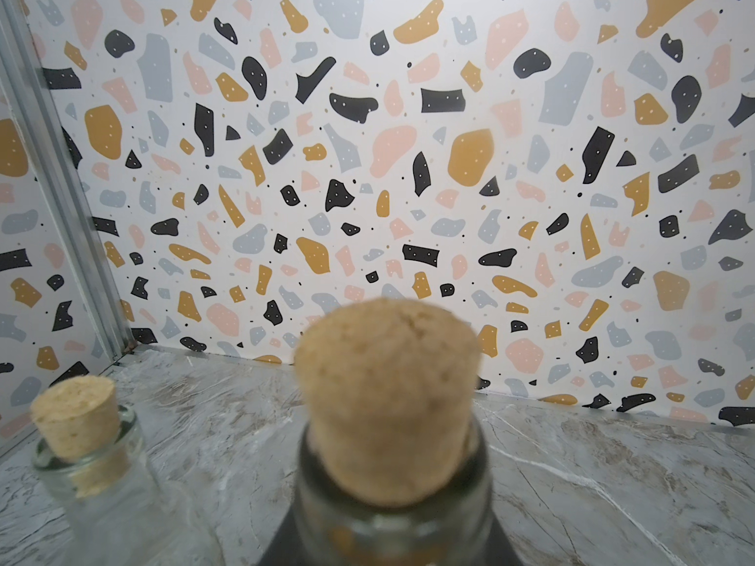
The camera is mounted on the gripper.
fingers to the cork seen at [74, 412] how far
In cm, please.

10.7 centimeters

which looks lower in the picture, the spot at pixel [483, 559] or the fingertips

The spot at pixel [483, 559]

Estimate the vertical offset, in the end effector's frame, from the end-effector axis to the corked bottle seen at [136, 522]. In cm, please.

Down 5.1 centimeters

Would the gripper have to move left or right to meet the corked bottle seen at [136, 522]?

Left

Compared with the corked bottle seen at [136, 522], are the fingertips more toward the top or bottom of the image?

Top

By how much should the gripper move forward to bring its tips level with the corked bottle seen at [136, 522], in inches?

0.6 inches

